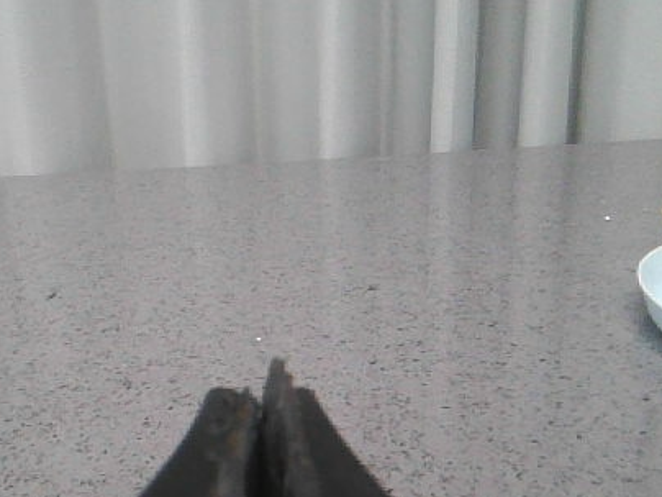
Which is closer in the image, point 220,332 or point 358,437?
point 358,437

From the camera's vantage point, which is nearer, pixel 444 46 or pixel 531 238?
pixel 531 238

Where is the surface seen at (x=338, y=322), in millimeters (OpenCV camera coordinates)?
(4, 37, 404)

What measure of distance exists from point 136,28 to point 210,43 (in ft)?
0.218

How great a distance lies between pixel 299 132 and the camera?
773 millimetres

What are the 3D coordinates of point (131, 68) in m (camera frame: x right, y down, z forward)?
(-0.180, -0.164, 0.720)

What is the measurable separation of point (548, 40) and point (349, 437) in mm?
576

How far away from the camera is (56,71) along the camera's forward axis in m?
0.705

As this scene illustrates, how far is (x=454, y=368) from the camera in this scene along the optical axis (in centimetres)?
35.8

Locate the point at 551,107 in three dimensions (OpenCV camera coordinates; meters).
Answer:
(0.210, -0.135, 0.798)

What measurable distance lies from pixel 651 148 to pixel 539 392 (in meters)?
0.495

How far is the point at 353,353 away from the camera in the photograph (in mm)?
370

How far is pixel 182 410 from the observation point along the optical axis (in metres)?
0.323

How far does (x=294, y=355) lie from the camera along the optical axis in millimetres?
369

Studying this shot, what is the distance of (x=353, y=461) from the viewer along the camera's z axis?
96 millimetres

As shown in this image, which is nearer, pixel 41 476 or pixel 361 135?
pixel 41 476

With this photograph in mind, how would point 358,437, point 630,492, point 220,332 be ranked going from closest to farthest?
point 630,492 < point 358,437 < point 220,332

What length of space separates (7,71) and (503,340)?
0.514 meters

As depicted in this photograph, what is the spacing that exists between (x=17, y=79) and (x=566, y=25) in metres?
0.503

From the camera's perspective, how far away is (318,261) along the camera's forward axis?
1.609 feet

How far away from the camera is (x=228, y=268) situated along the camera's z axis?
1.574ft

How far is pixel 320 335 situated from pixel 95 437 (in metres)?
0.125

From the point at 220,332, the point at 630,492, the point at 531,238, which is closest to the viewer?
the point at 630,492
